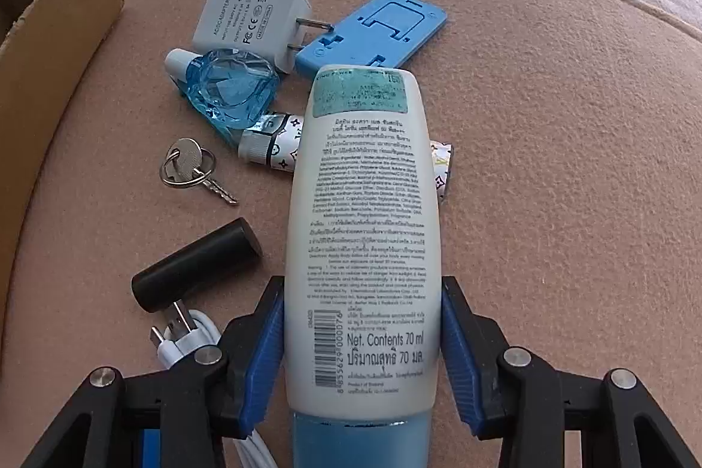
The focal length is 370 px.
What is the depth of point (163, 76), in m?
0.161
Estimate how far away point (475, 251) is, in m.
0.126
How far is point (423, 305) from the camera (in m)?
0.097
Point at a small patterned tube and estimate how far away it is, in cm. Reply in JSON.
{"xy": [273, 148], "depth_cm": 13.7}
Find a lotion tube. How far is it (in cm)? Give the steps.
Pixel: (362, 242)
Edge pixels: (283, 283), (441, 283)
Apparent size = 441 - 283 = 158 px
Physical size ~ 4.5 cm
Depth = focal length * physical size / apparent size = 370 * 4.5 / 158 = 10.5 cm
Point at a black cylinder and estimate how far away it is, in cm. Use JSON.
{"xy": [197, 264], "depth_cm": 12.1}
